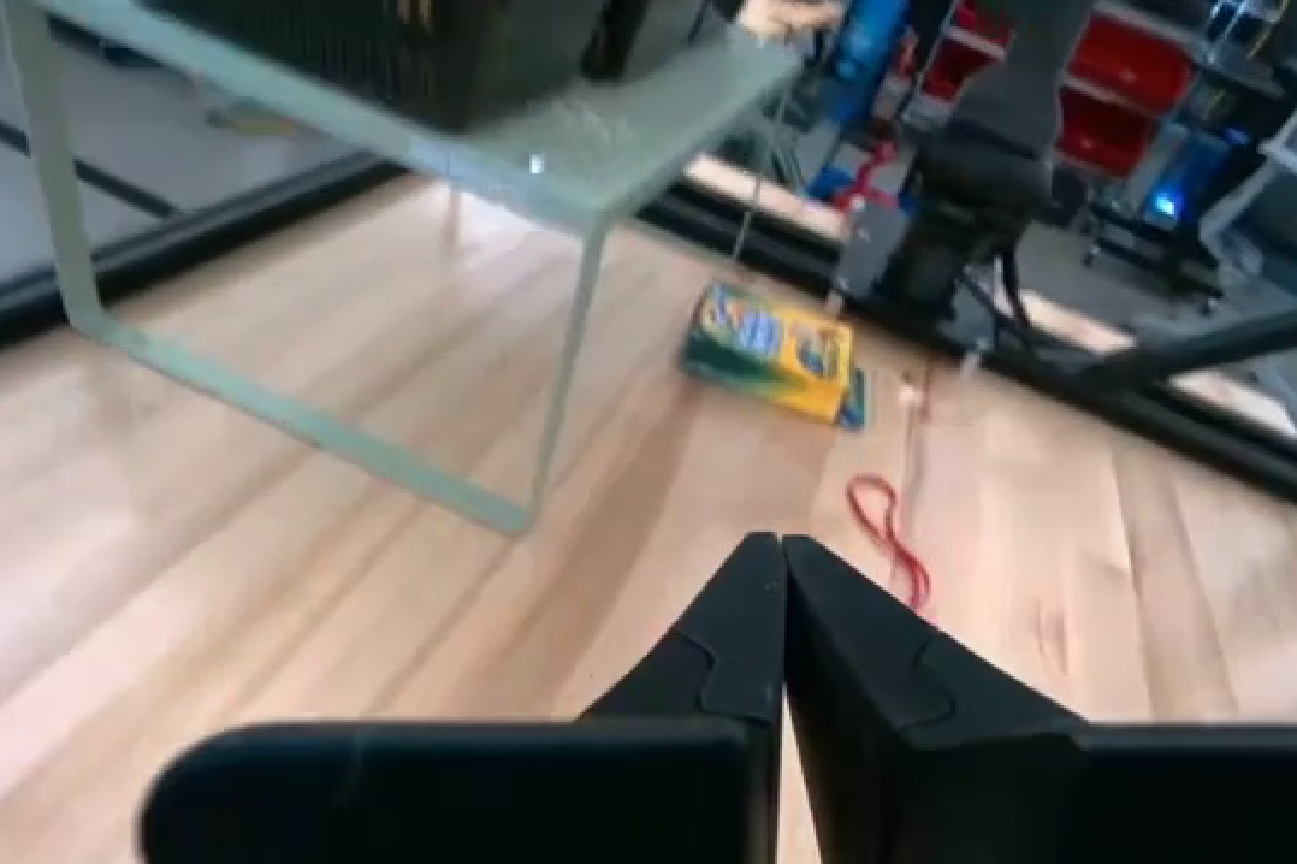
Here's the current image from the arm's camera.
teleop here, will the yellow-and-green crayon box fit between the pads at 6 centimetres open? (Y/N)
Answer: N
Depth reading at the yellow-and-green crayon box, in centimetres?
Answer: 46.4 centimetres
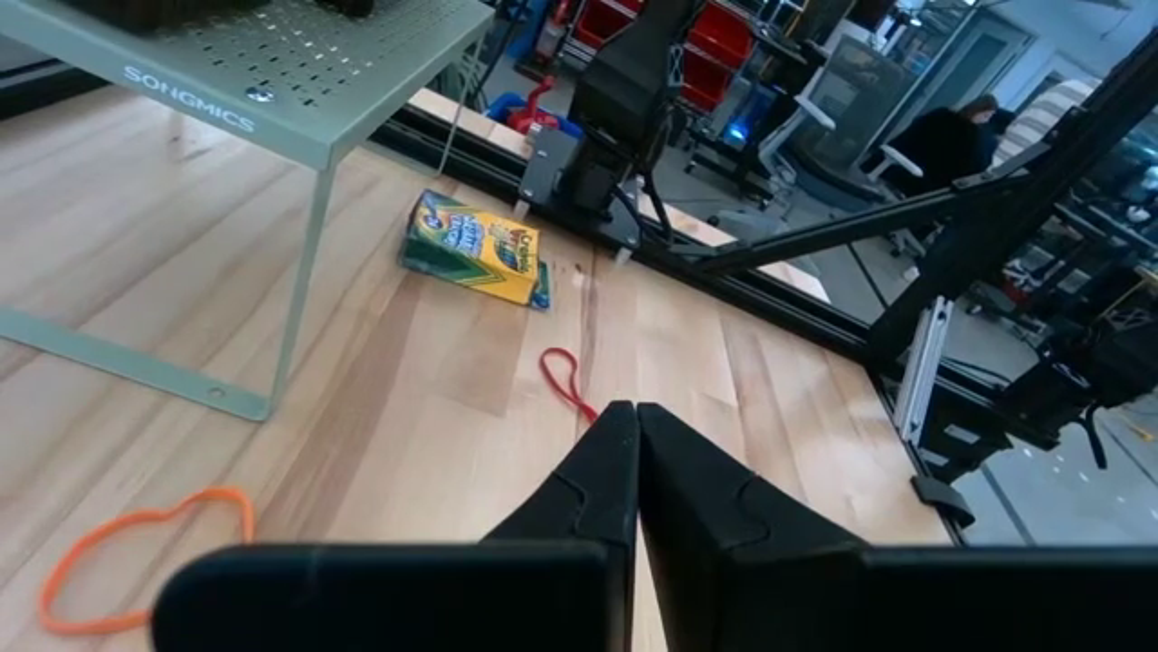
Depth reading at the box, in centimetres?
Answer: 43.5 centimetres
